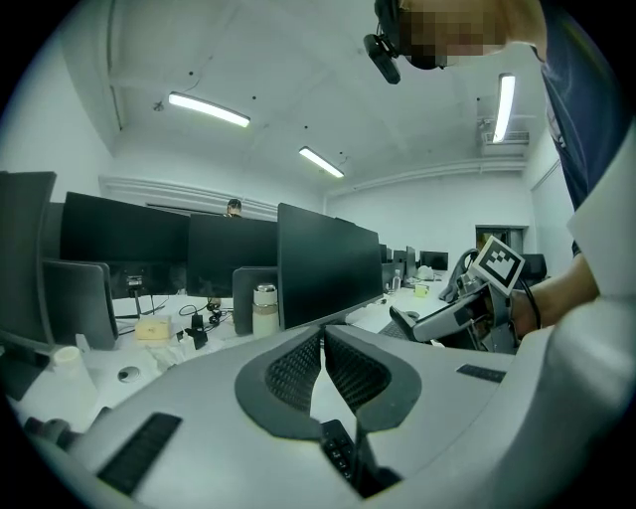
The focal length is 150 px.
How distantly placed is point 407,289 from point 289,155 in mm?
3655

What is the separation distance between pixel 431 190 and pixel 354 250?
3.46 meters

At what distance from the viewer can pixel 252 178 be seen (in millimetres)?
3004

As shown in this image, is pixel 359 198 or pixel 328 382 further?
pixel 359 198

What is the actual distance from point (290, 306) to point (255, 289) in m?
0.17

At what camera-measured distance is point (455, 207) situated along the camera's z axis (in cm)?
237.4

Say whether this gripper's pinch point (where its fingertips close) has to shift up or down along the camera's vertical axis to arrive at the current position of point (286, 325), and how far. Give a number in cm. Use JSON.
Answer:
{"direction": "down", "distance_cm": 11.2}

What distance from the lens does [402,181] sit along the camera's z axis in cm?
311.4

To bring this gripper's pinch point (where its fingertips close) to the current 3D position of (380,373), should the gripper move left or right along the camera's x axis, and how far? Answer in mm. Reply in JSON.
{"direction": "right", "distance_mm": 20}

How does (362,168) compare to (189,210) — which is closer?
(189,210)

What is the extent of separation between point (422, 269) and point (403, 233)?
1.29 meters

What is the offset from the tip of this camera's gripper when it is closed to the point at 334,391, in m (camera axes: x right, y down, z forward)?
(0.028, 0.269, 0.168)

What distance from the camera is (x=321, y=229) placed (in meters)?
0.44

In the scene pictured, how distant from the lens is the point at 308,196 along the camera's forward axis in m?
4.17

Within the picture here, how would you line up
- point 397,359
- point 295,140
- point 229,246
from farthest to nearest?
point 295,140, point 229,246, point 397,359

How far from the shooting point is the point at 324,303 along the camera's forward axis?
1.353ft

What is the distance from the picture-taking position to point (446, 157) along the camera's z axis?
2321 mm

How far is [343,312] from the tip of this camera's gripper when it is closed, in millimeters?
389

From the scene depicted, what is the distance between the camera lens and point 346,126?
2.35m

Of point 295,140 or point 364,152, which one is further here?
point 364,152

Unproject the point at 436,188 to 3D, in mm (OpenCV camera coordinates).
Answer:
(2557, -1424, 2615)

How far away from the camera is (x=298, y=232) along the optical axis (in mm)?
382

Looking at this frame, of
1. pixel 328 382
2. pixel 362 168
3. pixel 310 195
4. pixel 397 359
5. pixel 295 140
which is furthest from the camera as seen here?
pixel 310 195

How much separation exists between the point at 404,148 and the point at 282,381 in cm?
405.1

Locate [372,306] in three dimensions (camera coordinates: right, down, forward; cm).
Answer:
(33.4, 33.2, 88.4)

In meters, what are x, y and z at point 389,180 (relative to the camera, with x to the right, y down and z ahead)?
(1.667, -1.750, 3.174)

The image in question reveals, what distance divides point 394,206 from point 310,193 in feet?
7.64
